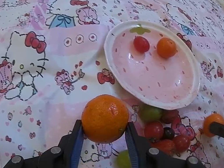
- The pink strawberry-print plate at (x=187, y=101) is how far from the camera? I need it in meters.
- 0.197 m
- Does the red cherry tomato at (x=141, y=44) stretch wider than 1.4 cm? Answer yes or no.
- yes
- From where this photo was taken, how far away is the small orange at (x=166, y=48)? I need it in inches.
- 9.2 in
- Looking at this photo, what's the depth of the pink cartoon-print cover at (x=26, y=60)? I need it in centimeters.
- 19.1 cm
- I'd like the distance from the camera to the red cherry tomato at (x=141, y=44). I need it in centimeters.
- 23.9 cm
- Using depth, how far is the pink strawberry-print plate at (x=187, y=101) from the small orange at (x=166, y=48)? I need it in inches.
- 4.3 in
